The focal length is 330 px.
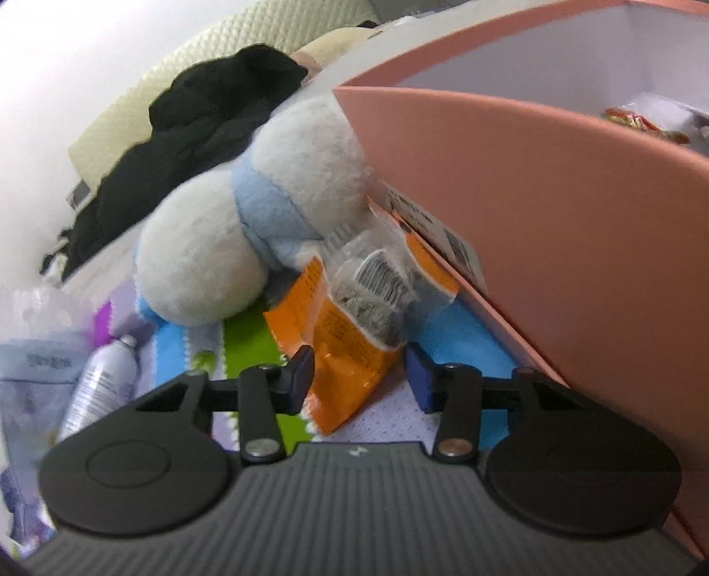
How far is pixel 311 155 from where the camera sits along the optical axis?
0.186 m

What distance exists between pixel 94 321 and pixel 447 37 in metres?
0.450

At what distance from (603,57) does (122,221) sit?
2.347 ft

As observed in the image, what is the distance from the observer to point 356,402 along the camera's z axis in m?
0.143

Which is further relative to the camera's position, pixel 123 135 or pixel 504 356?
pixel 123 135

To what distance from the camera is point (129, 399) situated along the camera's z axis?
26.3cm

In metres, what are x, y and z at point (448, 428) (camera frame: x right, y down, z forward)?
(0.019, 0.033, 0.063)

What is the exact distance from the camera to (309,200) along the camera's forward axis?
192 millimetres

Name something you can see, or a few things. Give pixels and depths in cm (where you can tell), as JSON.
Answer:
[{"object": "pink box", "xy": [554, 230]}, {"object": "orange snack packet", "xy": [350, 336], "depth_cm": 14.5}]

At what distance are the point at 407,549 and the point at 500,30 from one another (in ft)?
0.838

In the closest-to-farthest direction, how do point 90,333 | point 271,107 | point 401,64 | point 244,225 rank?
point 401,64, point 244,225, point 90,333, point 271,107

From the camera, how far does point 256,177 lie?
196 millimetres

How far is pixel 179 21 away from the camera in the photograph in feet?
3.726

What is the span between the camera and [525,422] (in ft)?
0.198

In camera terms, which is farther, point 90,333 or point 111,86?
point 111,86

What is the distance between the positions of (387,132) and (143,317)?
12.78 inches

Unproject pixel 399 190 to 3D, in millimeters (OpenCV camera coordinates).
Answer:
(19, -40, 153)

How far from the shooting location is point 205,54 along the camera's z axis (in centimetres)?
124.1
